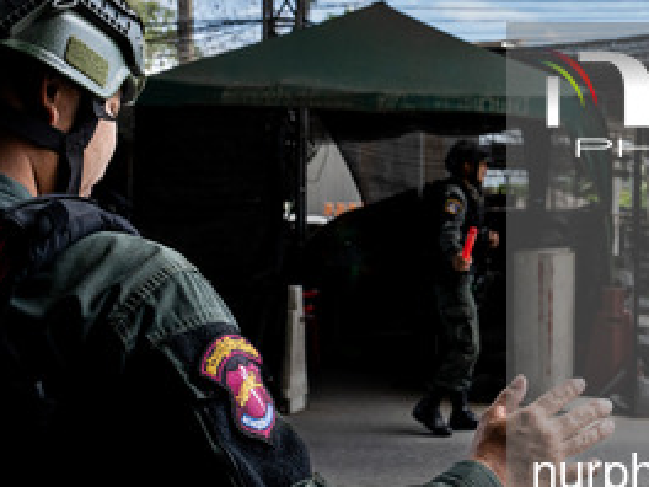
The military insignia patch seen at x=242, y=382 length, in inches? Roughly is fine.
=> 4 in.
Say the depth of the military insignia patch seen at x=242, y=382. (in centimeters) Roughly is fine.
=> 120 cm.
